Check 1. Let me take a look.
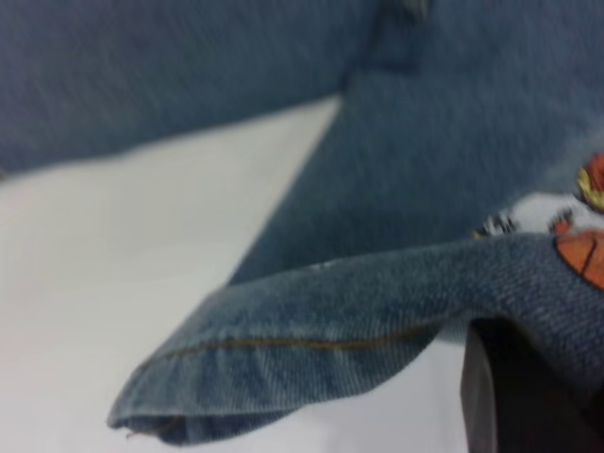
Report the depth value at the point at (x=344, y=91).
~0.299 meters
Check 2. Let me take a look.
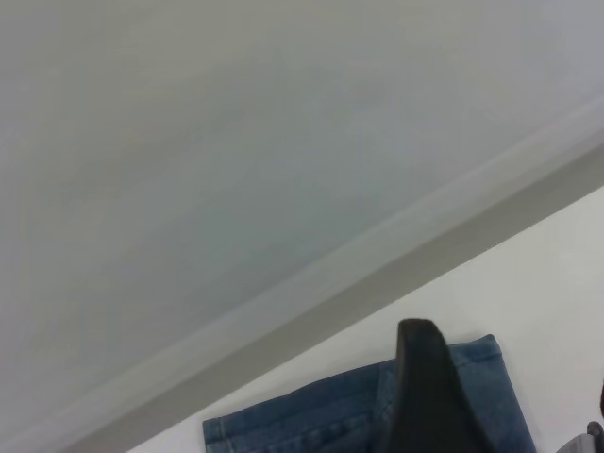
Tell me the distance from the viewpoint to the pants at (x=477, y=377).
~0.514 meters
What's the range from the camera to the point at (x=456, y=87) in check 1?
~0.277 meters
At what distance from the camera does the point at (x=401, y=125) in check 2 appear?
~0.641 meters
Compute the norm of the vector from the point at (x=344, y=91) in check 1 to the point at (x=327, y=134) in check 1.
~0.025 meters
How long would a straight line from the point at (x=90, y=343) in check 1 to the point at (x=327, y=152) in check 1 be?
~0.158 meters
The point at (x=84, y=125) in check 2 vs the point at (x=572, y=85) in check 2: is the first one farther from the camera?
no
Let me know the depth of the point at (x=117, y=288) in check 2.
~0.586 meters
